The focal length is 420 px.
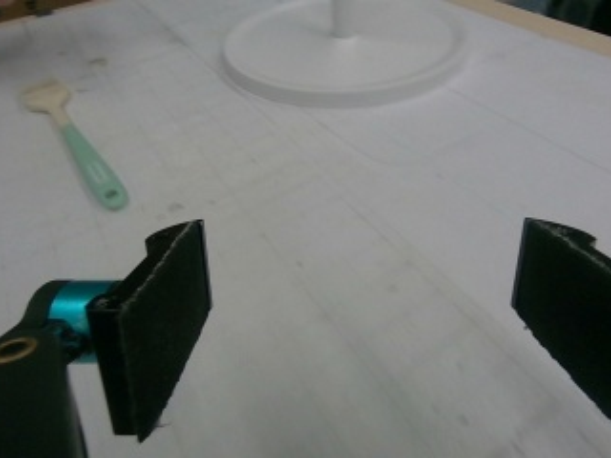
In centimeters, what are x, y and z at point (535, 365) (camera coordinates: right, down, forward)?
(8.7, 5.2, 15.3)

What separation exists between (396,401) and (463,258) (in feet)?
0.251

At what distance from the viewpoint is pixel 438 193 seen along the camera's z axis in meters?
0.223

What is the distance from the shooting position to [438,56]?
0.316 metres

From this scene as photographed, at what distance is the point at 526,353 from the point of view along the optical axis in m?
0.157

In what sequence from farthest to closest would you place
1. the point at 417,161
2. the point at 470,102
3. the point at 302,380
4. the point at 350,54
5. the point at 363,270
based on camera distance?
1. the point at 350,54
2. the point at 470,102
3. the point at 417,161
4. the point at 363,270
5. the point at 302,380

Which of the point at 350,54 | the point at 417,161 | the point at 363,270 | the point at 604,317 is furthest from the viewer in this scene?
the point at 350,54

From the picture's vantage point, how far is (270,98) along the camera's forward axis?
0.309 m

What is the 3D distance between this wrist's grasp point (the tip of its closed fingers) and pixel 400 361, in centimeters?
7.0

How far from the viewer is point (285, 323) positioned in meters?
0.176

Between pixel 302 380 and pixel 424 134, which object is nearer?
pixel 302 380

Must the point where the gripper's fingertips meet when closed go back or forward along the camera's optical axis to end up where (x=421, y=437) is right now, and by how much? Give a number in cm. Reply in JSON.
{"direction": "forward", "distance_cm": 2.7}

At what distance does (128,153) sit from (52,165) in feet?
0.162

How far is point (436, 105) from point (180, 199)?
18.2 centimetres

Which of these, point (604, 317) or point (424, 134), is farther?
point (424, 134)

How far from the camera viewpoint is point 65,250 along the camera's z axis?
0.715ft

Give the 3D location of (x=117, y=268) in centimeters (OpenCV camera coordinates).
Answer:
(-9.2, 1.9, 20.6)

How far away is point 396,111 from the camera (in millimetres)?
285

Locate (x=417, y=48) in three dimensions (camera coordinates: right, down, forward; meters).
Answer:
(0.090, -0.144, 0.328)

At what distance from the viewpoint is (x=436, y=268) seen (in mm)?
189

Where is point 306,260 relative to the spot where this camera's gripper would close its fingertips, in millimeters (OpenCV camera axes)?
(-12, 9, 87)

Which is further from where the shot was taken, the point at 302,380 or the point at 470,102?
the point at 470,102

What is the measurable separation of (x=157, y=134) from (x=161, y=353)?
9.45 inches

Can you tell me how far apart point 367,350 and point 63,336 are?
4.61 inches

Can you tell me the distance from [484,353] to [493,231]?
0.068 meters

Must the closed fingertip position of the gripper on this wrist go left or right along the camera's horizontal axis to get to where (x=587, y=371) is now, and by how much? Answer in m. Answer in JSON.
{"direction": "right", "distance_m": 0.041}

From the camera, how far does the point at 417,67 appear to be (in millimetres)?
306
